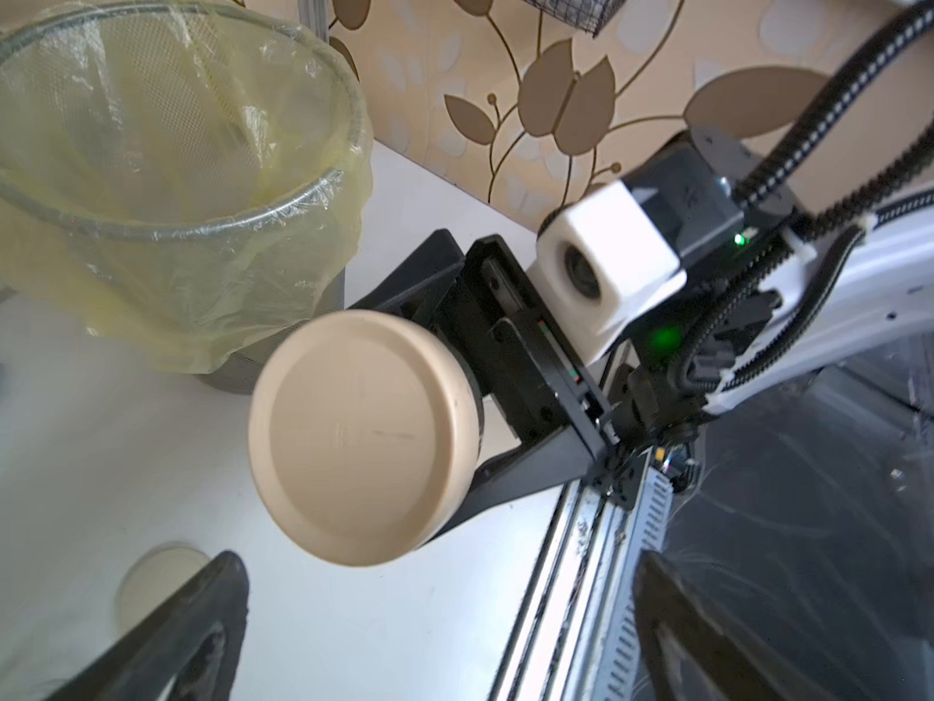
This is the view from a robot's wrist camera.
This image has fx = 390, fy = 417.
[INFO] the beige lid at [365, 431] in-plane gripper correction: left 2.5 cm, then up 0.8 cm
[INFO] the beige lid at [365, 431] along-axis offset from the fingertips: 4.1 cm
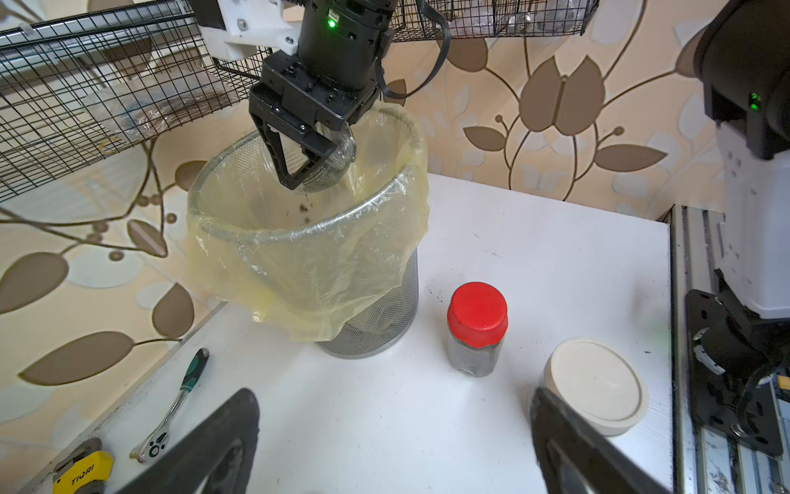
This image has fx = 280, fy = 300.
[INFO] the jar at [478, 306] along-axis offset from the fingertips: 19.6 cm
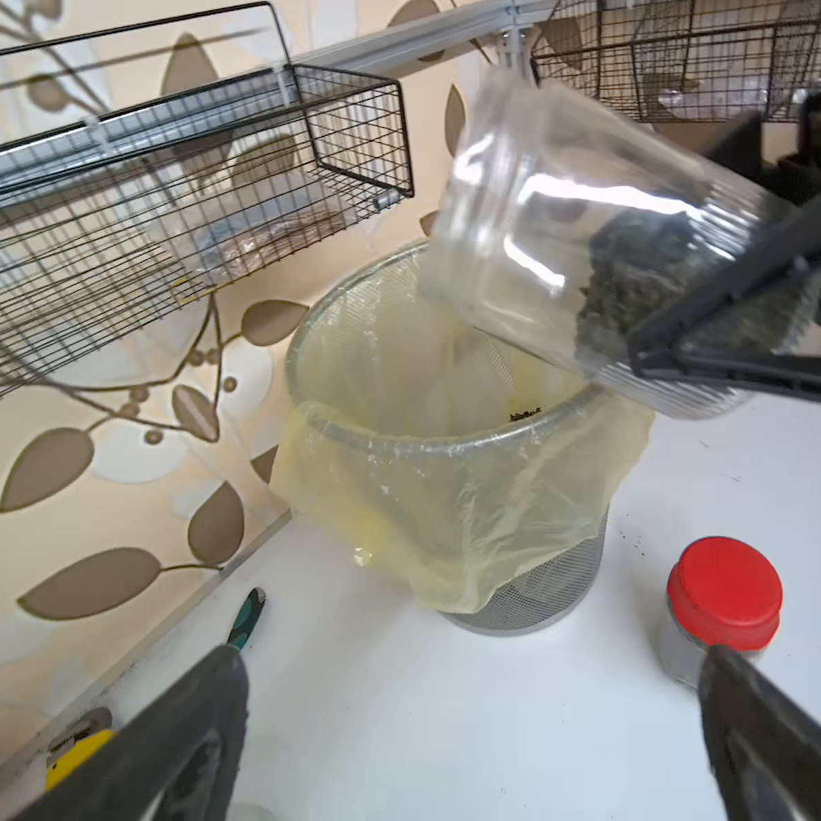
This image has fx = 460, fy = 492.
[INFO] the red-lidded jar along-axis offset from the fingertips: 16.5 cm
